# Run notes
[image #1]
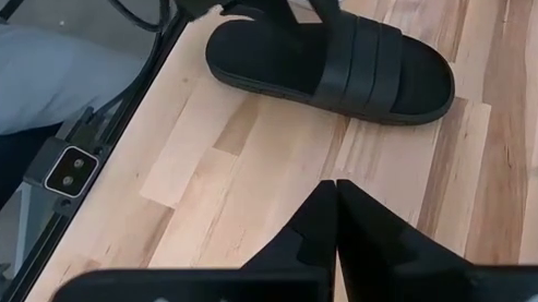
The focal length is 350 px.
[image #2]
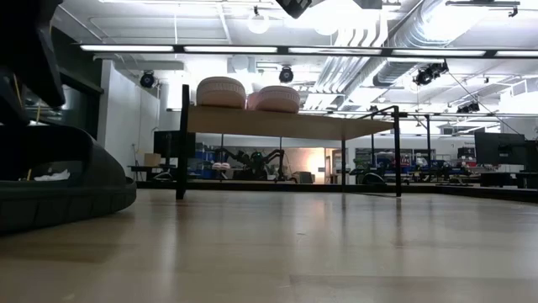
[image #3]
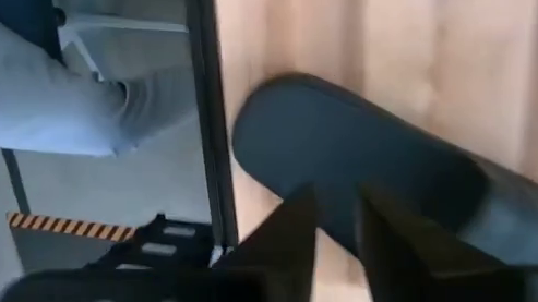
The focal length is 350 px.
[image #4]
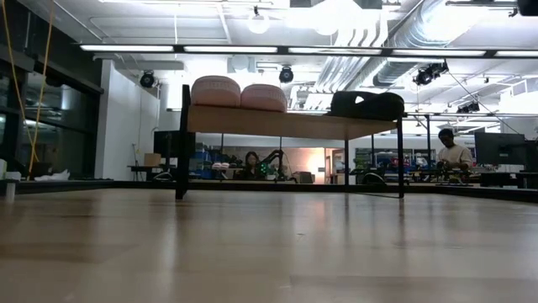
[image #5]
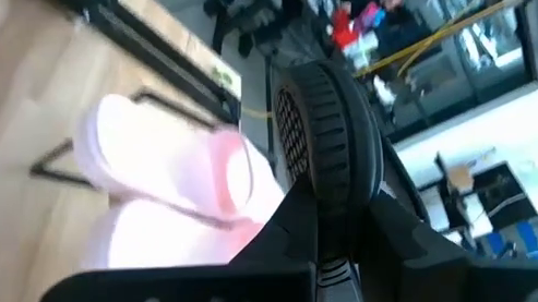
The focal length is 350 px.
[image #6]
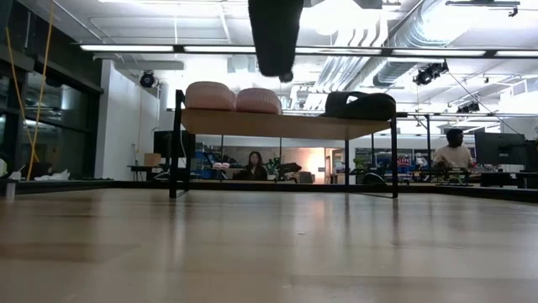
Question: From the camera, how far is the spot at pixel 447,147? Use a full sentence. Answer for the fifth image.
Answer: The camera sees the spot at pixel 447,147 at a depth of 182.7 in.

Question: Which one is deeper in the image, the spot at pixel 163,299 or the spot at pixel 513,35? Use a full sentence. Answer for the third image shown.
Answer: As for the spot at pixel 513,35 and the spot at pixel 163,299, the farther away is the spot at pixel 513,35.

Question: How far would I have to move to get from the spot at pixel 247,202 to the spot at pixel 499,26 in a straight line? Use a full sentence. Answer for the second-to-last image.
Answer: From the spot at pixel 247,202 to the spot at pixel 499,26 it is 180.8 in.

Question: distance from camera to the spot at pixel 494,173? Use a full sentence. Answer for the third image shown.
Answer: Looking through the camera, the spot at pixel 494,173 is about 6.4 in away.

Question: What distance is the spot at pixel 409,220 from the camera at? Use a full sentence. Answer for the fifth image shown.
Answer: The spot at pixel 409,220 appears at a camera distance of 2.9 in.

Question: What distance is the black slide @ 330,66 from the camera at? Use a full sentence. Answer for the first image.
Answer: From the lens, the black slide @ 330,66 is about 12.1 in away.

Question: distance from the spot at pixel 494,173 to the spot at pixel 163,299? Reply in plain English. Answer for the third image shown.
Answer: Straight-line distance, the spot at pixel 494,173 to the spot at pixel 163,299: 6.9 in.

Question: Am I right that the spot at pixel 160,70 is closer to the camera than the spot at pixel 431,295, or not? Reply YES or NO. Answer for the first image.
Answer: NO

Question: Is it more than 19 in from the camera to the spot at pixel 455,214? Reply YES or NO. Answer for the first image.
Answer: NO

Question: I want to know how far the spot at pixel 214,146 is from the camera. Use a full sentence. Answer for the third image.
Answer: From where the picture was taken, the spot at pixel 214,146 is about 10.4 in away.

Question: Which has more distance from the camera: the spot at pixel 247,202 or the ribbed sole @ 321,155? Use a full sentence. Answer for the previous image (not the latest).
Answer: Comparing the ribbed sole @ 321,155 with the spot at pixel 247,202, the object at greater depth is the spot at pixel 247,202.

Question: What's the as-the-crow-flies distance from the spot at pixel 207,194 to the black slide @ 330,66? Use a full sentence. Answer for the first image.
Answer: The segment joining the spot at pixel 207,194 and the black slide @ 330,66 has a length of 6.7 in.

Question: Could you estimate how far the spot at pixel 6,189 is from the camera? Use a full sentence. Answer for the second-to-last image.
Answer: Along the camera's viewing axis, the spot at pixel 6,189 is 14.8 in out.

